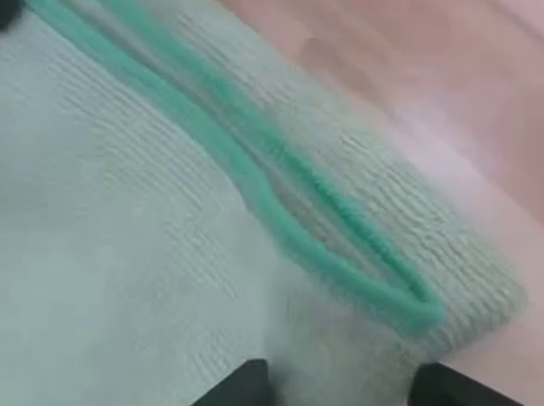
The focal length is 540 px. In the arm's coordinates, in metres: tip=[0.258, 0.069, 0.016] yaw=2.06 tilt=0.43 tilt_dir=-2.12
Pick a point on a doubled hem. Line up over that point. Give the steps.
Doubled hem: at (394, 299)
Going straight down, the gripper lands at: (348, 364)
Offset right in the image ≈ 0.011 m
Offset up in the image ≈ 0.016 m
Image right, in the arm's axes = (cos(yaw), sin(yaw)) = (cos(2.06), sin(2.06)) = (-0.470, 0.883)
Image up, in the arm's axes = (-sin(yaw), cos(yaw)) = (-0.883, -0.470)
Move = offset right × image right + offset up × image up = 0.011 × (-0.470, 0.883) + 0.016 × (-0.883, -0.470) = (-0.019, 0.002) m
New position = tip + move = (0.258, 0.069) + (-0.019, 0.002) = (0.239, 0.071) m
Distance to move = √((-0.019)² + 0.002²) = 0.019 m
Lined up before moving (within 0.02 m)? 0.019 < 0.02, so yes
